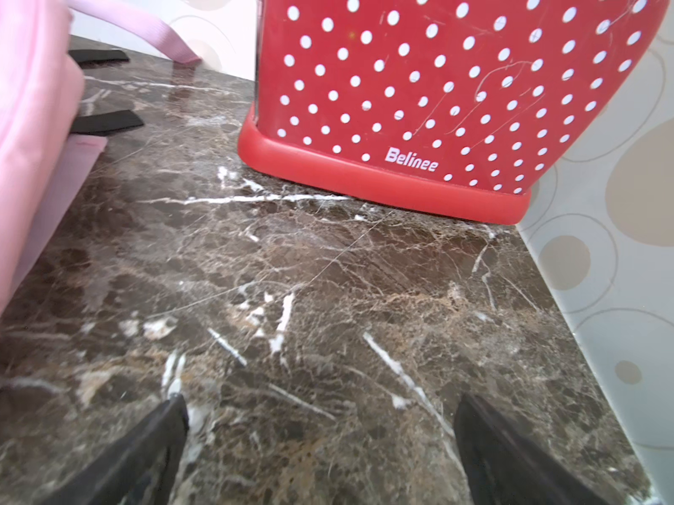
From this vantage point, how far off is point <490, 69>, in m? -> 0.185 meters
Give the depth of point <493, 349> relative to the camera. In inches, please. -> 8.4 inches
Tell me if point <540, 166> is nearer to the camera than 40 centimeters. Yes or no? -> yes
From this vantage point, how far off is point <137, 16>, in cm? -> 25.7 centimeters
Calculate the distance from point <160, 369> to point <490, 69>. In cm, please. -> 25.7 centimeters
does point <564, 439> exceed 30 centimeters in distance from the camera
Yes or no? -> no
